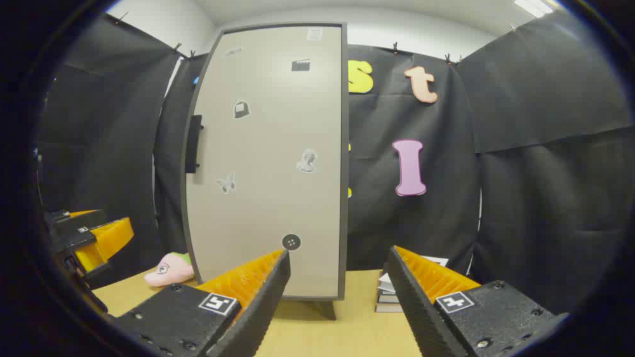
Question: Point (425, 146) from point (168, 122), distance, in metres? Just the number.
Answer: 1.526

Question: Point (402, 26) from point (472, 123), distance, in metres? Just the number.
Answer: 1.013

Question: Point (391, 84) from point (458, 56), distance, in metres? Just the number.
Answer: 0.715

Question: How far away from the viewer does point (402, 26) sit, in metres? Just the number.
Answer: 1.040

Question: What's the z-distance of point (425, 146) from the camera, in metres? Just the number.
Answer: 0.945

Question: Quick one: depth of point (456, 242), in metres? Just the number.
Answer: 0.885

